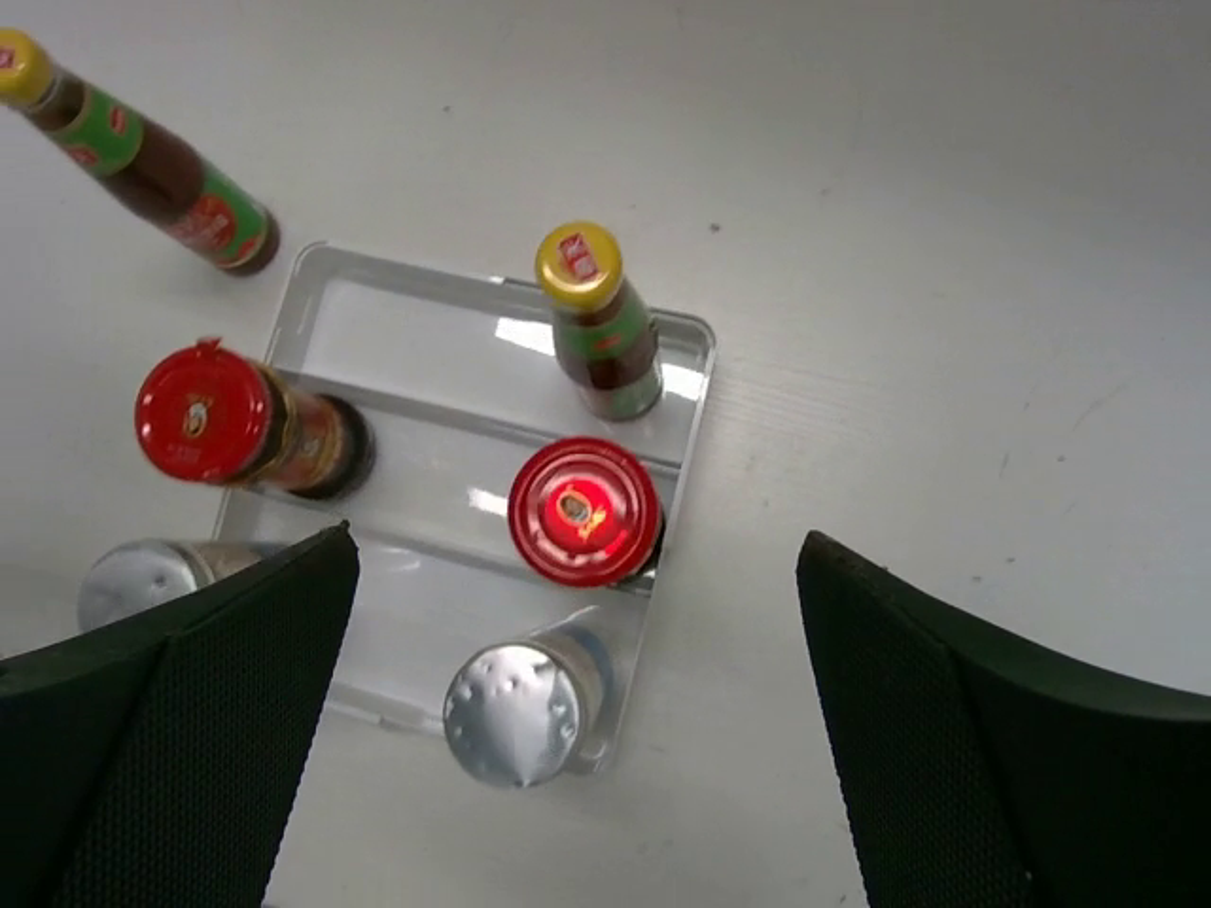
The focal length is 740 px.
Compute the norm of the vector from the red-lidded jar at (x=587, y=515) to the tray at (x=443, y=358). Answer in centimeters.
approximately 20.9 cm

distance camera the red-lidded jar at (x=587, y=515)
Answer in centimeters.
approximately 31.9 cm

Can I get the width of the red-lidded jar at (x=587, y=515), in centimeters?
approximately 6.4 cm

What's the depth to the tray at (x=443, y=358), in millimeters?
approximately 480 mm

